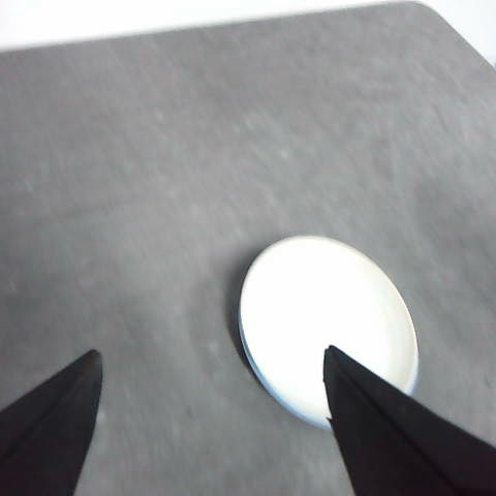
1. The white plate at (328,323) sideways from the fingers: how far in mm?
To line the gripper up with the white plate at (328,323), it needs to move 127 millimeters right.
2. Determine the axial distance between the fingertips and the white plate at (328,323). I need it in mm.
In the gripper's forward direction, the gap from the tips to the white plate at (328,323) measures 361 millimeters.
